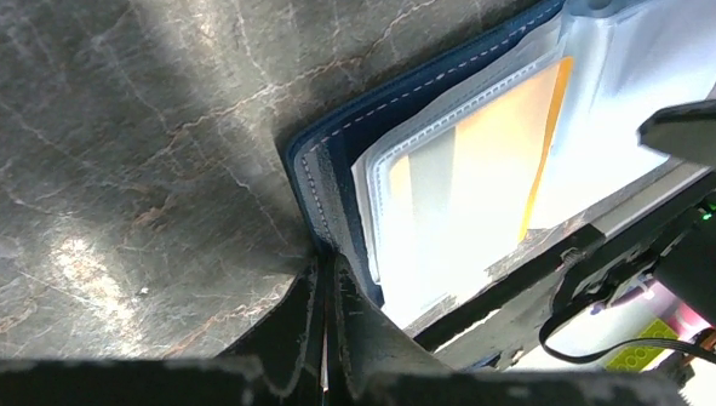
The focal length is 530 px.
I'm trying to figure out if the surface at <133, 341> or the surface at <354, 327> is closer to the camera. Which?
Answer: surface at <354, 327>
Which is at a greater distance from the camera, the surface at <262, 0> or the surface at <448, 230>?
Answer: surface at <448, 230>
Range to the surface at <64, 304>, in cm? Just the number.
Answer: 10.6
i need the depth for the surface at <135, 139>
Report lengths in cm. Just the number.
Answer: 9.0
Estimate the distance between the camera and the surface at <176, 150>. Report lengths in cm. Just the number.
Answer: 9.7
